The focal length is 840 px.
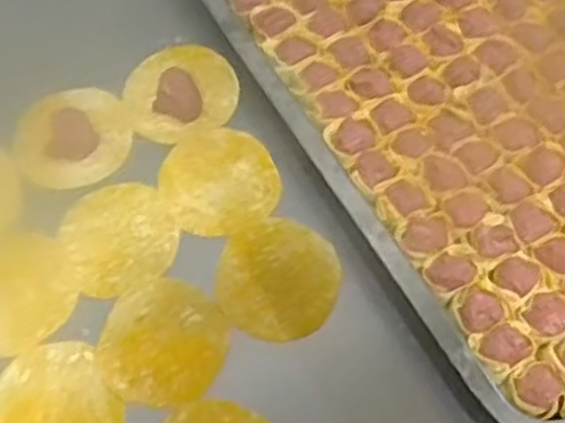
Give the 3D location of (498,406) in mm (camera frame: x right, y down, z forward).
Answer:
(118, 107, 452)

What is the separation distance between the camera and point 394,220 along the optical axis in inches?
20.72

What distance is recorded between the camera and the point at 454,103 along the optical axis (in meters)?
0.557

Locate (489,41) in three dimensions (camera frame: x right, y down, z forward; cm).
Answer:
(14.1, -11.6, 57.4)

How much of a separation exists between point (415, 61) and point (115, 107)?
213mm

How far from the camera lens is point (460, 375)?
0.459m

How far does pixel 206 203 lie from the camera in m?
0.571

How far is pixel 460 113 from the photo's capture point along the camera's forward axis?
1.813 ft

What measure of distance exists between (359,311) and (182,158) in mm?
165

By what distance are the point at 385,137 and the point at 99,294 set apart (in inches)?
8.38

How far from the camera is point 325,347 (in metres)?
0.523

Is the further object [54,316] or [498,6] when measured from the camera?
[498,6]

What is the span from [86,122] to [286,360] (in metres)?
0.221

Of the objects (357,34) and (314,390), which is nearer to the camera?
(314,390)

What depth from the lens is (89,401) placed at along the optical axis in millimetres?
514

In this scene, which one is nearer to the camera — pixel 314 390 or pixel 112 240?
pixel 314 390

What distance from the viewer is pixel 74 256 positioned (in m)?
0.558

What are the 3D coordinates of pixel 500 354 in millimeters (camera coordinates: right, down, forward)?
(127, 84, 483)

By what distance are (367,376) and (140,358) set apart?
14.3cm

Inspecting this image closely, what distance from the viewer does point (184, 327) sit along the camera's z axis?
534 millimetres

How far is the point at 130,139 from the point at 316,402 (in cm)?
23.0
